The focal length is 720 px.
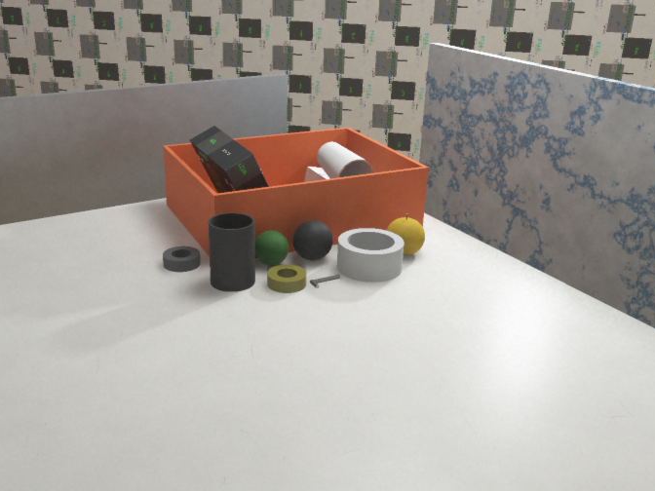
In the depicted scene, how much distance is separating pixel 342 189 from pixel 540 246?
51.8 cm

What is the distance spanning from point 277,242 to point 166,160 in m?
0.35

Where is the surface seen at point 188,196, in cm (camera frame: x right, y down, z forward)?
(-24.3, -8.6, 125.2)

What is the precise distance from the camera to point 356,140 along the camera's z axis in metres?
1.49

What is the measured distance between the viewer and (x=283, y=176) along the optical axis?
1495 mm

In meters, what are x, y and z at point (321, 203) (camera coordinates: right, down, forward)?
(-0.011, -0.071, 1.212)

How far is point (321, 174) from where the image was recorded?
1423mm

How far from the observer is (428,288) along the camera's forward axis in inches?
43.89

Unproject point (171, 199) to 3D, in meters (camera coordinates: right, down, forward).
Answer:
(-0.299, -0.089, 1.368)

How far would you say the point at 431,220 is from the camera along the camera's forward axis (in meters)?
1.38

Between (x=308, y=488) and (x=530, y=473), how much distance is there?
228mm

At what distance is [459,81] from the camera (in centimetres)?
162.1

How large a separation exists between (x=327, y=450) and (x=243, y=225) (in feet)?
1.46

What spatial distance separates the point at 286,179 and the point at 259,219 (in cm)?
34.5

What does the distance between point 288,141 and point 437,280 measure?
0.49 m

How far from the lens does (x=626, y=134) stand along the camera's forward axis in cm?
129.1

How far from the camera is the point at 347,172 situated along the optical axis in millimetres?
1360

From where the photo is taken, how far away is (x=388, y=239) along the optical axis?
3.877ft
